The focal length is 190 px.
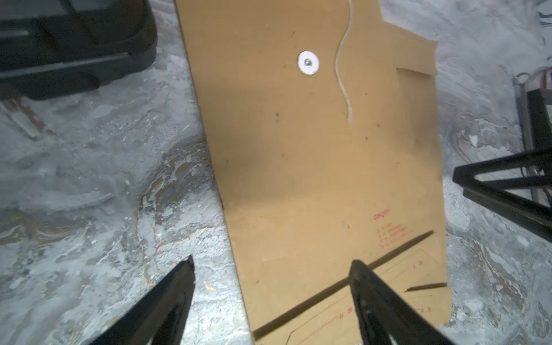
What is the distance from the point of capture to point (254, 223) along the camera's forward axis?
0.172 m

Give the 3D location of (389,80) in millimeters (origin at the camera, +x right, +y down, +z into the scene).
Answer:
(153, -100, 250)

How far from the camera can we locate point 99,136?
0.147 m

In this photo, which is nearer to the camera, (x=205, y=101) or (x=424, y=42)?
(x=205, y=101)

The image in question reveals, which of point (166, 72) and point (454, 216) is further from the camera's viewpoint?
point (454, 216)

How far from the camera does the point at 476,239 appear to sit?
0.276 meters

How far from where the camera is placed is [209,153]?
171 mm

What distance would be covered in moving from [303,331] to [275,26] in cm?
28.8

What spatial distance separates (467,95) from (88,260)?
494 millimetres

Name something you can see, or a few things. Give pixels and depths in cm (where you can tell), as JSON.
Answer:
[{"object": "white round button", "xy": [308, 62], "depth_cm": 21.4}, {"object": "loose white string", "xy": [336, 61]}]

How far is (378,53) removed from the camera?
0.250 meters

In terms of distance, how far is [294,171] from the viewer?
19.6 centimetres

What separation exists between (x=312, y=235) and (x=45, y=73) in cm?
22.2

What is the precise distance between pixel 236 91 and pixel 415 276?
28.2 cm

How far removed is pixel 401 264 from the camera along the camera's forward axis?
22.3cm

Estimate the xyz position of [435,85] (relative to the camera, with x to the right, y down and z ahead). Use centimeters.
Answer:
(23.4, -10.4, 27.5)

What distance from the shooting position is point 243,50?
0.628 feet

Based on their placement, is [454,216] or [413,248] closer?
[413,248]
